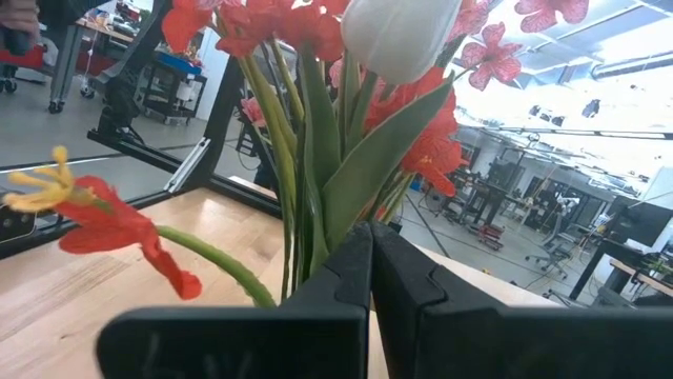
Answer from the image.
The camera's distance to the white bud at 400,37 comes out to 10 centimeters.
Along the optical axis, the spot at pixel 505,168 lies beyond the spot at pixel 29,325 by 416 centimeters.
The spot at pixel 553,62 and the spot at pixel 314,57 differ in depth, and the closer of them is the spot at pixel 314,57.
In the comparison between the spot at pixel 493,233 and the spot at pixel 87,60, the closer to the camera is the spot at pixel 87,60.
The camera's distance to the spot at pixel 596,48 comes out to 383 centimeters.
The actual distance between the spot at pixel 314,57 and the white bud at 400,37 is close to 3 centimeters.
